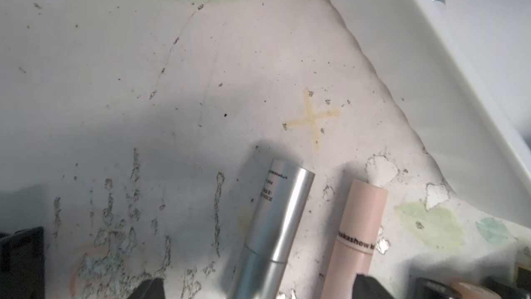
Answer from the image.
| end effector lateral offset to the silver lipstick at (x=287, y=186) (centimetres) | right 1.4 |
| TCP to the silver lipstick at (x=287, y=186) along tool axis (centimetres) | 4.5 |
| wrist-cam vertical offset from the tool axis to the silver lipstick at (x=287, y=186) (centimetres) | up 0.2 |
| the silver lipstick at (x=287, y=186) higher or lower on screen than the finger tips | higher |
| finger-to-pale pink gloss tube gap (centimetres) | 6.6 |
